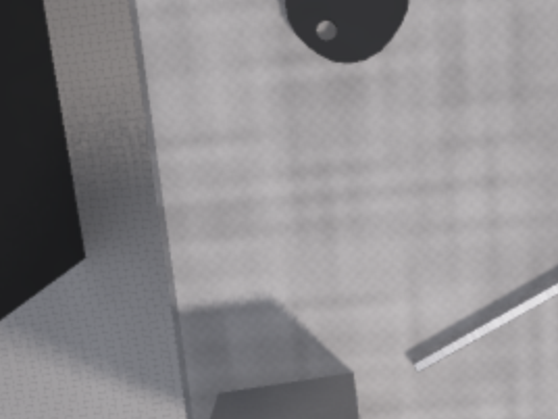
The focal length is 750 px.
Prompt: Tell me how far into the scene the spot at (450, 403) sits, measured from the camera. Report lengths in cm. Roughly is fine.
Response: about 17 centimetres

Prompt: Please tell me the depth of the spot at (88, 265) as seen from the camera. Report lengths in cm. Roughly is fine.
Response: about 113 centimetres

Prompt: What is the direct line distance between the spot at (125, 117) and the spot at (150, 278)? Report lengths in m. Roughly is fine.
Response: about 0.24 metres

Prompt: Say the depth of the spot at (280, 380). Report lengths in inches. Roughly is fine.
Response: about 7 inches

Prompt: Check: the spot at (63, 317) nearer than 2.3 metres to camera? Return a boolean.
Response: true

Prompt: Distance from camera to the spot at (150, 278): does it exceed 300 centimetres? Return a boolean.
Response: false

